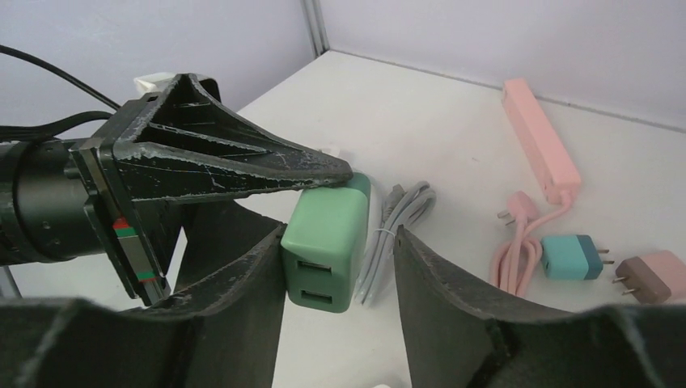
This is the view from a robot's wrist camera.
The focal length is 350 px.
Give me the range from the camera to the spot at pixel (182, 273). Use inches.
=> Maybe 6.2 inches.
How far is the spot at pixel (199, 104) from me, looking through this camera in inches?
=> 6.6 inches, roughly.
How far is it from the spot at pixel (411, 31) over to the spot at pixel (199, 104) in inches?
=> I get 23.2 inches.
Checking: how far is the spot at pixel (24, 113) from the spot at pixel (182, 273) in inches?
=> 21.2 inches
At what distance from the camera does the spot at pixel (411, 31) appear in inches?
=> It's about 25.9 inches away.
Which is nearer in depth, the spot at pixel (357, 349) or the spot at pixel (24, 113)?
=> That's the spot at pixel (357, 349).
